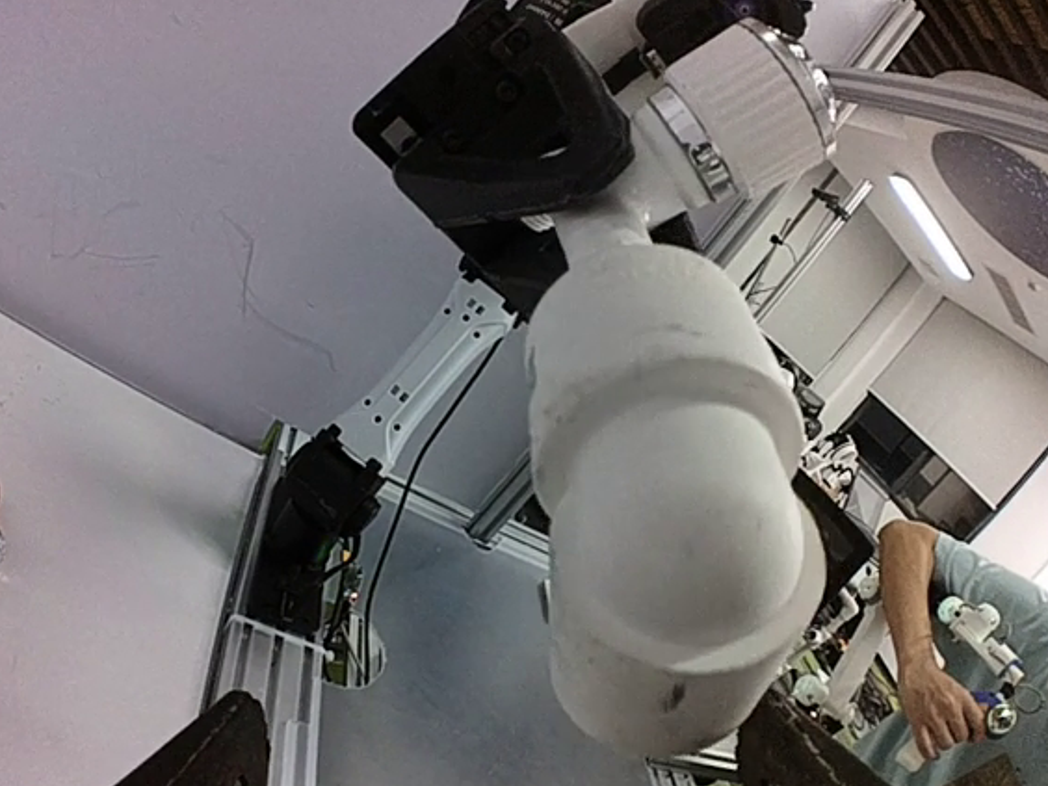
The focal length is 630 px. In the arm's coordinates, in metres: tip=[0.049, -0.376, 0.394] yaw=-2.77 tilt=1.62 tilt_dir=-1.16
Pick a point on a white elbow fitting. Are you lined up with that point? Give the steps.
White elbow fitting: pixel (664, 415)
Where the gripper would land if it went straight down: (512, 725)
Gap right in the image ≈ -0.019 m, after correcting for the viewing angle (in raw pixels, the point is right of the landing spot)
Gap up in the image ≈ -0.004 m
Image right, in the arm's axes = (cos(yaw), sin(yaw)) = (cos(-2.77), sin(-2.77)) = (-0.932, -0.363)
Image up, in the arm's axes = (-sin(yaw), cos(yaw)) = (0.363, -0.932)
Move = gap right · image right + gap up · image up = -0.019 · (-0.932, -0.363) + (-0.004) · (0.363, -0.932) = (0.016, 0.011) m
Target = tip + move = (0.049, -0.376) + (0.016, 0.011) = (0.065, -0.365) m
Length of the move = √(0.016² + 0.011²) = 0.019 m
Lined up (within 0.02 m)? 0.019 < 0.02, so yes
